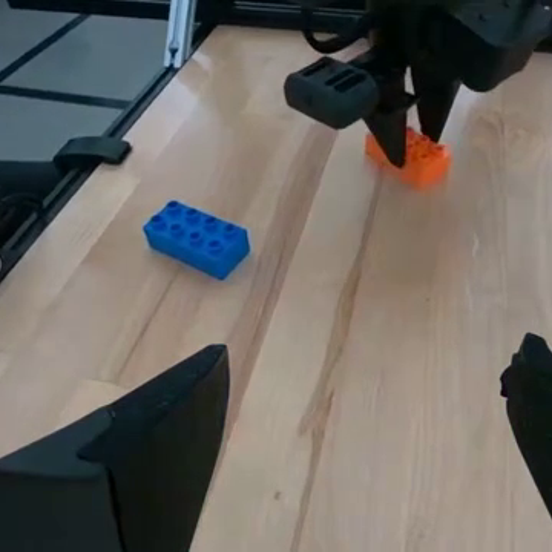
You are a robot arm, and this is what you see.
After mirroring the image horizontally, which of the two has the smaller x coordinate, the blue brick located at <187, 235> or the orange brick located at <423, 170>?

The orange brick

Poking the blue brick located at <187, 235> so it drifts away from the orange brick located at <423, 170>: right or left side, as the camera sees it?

Right

